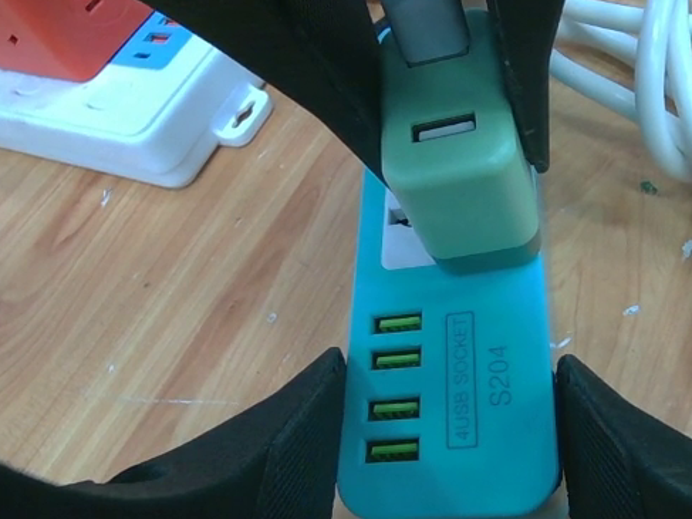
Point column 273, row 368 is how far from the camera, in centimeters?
19.3 cm
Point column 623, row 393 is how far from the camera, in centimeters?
15.0 cm
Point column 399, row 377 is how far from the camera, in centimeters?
13.7 cm
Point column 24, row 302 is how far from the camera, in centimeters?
24.8 cm
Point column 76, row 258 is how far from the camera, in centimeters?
25.2 cm
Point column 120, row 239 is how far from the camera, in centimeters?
24.9 cm
